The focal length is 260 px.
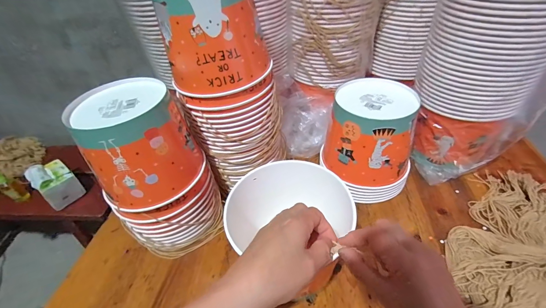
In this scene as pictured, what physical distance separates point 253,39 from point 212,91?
0.095m

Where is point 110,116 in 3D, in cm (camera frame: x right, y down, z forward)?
(-21.1, -4.8, 33.8)

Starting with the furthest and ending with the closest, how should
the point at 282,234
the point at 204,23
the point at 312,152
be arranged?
the point at 312,152 → the point at 204,23 → the point at 282,234

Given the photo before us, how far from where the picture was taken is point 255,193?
0.373 m

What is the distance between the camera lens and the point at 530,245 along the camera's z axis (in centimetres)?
37.1

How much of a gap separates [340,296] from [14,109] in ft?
5.358

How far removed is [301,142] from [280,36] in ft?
0.727

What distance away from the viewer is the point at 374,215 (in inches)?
18.15

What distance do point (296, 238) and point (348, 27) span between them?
401 mm

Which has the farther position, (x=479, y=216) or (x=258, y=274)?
(x=479, y=216)

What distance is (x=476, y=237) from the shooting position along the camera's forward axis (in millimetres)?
402

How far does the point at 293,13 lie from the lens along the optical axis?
19.67 inches

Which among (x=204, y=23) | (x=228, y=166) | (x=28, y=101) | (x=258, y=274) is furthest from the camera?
(x=28, y=101)

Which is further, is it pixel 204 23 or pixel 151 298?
pixel 151 298

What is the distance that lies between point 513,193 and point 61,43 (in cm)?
137.1

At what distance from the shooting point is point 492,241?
394mm

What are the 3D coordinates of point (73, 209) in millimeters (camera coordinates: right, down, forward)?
(-651, 182, 851)

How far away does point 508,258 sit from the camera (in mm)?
358

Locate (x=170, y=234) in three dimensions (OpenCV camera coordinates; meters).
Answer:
(-0.169, 0.133, 0.430)

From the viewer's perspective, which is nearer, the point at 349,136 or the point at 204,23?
the point at 204,23

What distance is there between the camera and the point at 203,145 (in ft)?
1.495

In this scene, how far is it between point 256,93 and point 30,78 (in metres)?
1.236

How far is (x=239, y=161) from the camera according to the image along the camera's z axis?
1.549ft
